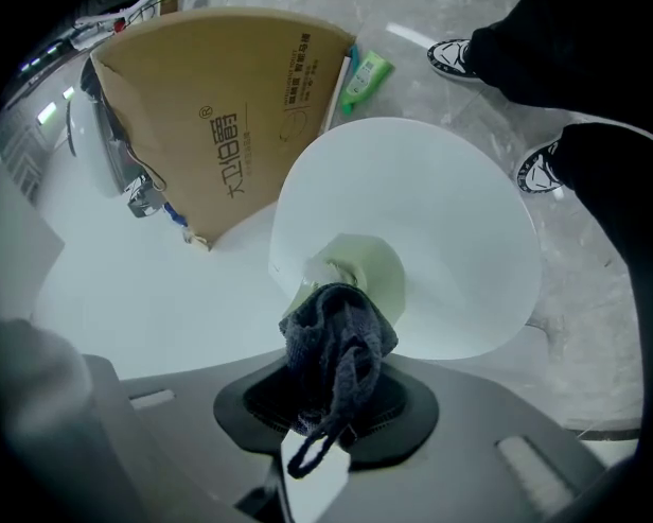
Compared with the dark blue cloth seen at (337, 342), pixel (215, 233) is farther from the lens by 603 millimeters.
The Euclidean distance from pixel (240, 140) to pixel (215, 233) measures 461 millimeters.
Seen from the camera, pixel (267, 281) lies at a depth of 749 millimeters.
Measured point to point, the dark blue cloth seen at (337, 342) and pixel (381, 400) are 39 millimeters apart.
